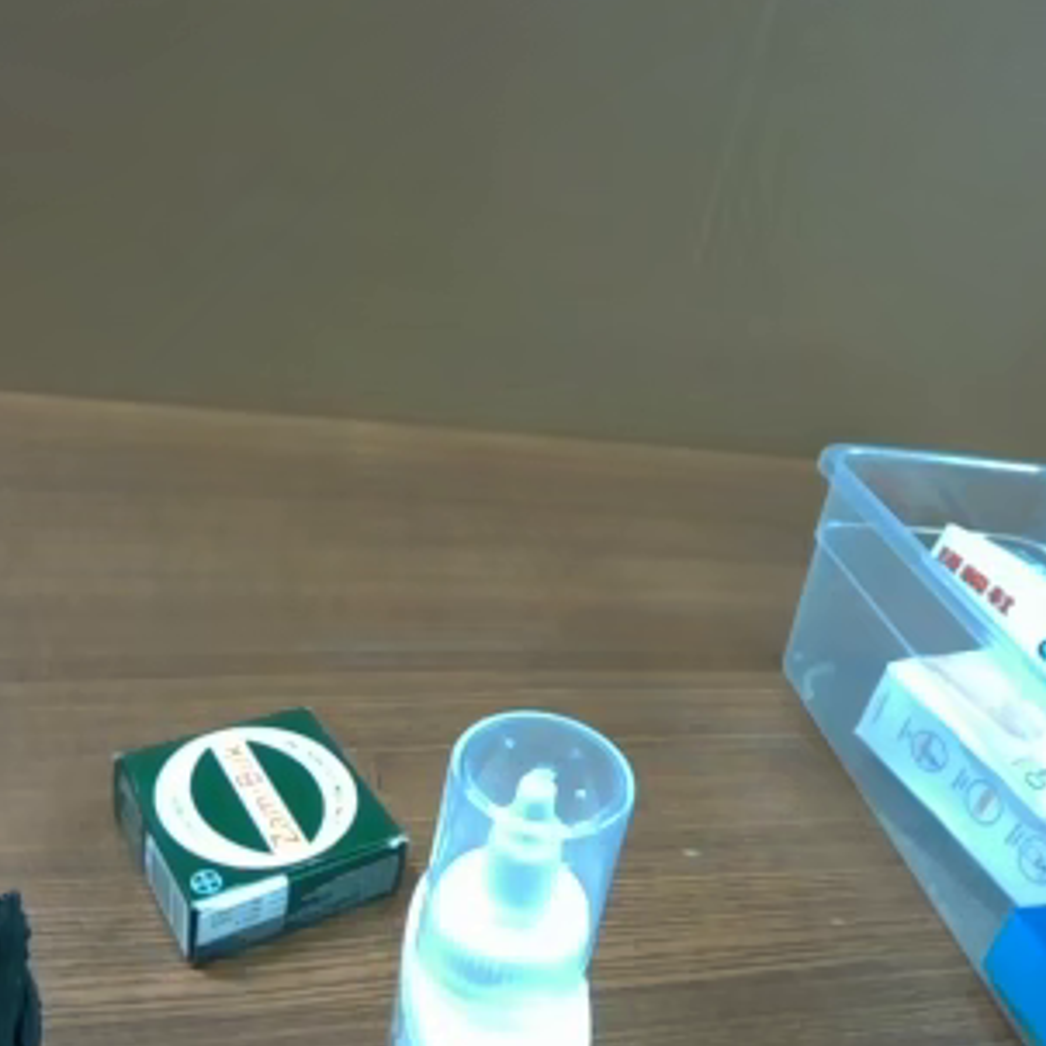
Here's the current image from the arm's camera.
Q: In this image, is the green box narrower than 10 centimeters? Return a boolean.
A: True
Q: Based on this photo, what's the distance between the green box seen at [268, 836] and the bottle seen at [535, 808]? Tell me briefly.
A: 15.9 centimeters or so.
